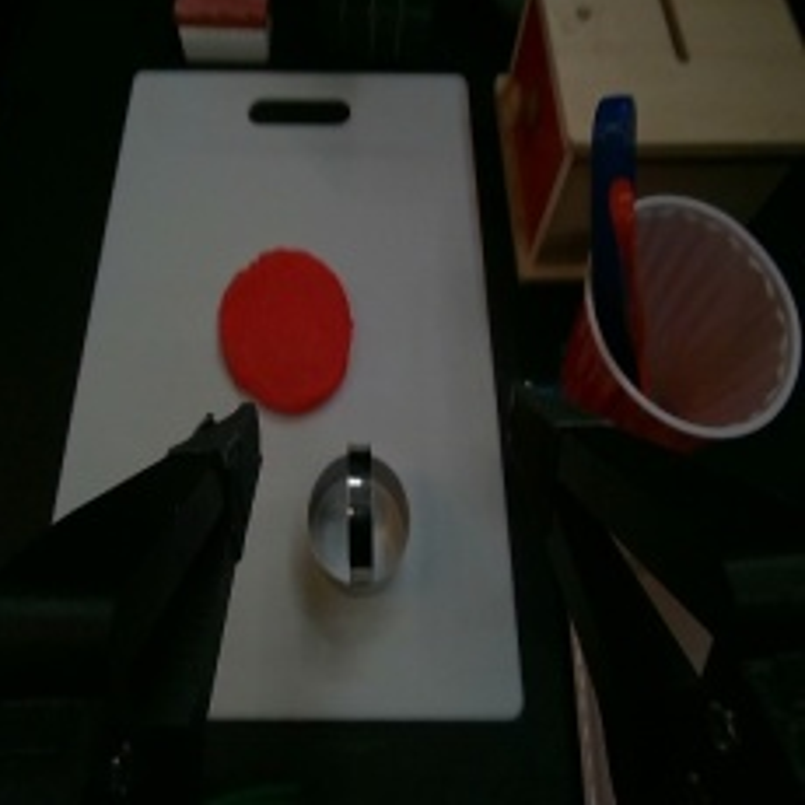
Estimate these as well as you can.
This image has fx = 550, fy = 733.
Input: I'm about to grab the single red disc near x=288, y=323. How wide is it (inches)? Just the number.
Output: 3.4
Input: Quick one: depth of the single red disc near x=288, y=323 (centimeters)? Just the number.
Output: 35.8
